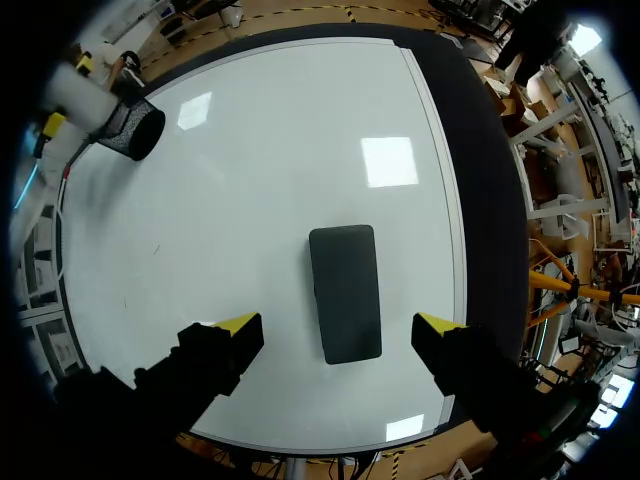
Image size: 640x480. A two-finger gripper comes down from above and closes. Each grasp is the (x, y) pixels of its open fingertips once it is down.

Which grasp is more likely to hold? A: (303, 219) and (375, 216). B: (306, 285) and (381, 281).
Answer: B

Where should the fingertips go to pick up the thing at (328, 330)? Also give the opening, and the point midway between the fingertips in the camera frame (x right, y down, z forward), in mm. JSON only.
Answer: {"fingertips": [[304, 294], [384, 286]], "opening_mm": 70, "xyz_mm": [10, 43, 177]}

